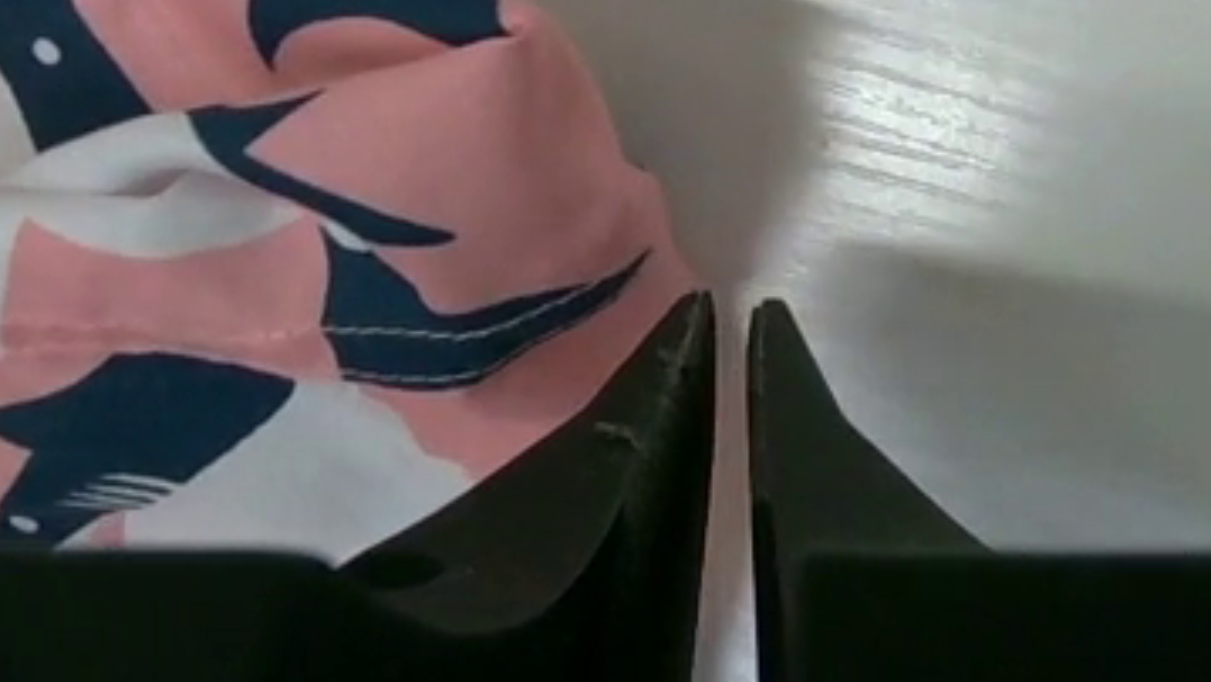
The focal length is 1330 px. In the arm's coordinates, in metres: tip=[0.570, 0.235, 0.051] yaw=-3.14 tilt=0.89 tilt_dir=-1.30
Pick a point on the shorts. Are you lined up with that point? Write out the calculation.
Shorts: at (113, 204)
Going straight down, the gripper lands at: (806, 297)
Gap right in the image ≈ -0.066 m
Gap up in the image ≈ 0.014 m
Image right, in the arm's axes = (cos(yaw), sin(yaw)) = (cos(-3.14), sin(-3.14)) = (-1.000, -0.002)
Image up, in the arm's axes = (-sin(yaw), cos(yaw)) = (0.002, -1.000)
Move = gap right · image right + gap up · image up = -0.066 · (-1.000, -0.002) + 0.014 · (0.002, -1.000) = (0.066, -0.014) m
Target = tip + move = (0.570, 0.235) + (0.066, -0.014) = (0.636, 0.221) m
Distance to move = √(0.066² + (-0.014)²) = 0.067 m
Lined up (within 0.02 m)? 0.067 ≥ 0.02, so no
